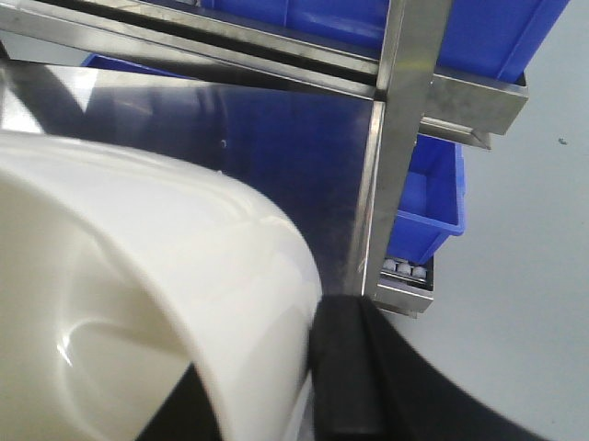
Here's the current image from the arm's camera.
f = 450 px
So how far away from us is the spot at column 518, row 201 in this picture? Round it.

Depth: 56 inches.

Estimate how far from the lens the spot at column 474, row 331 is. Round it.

The camera is 45 inches from the spot at column 474, row 331.

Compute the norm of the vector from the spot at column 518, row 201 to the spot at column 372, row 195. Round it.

I'd say 46 inches.

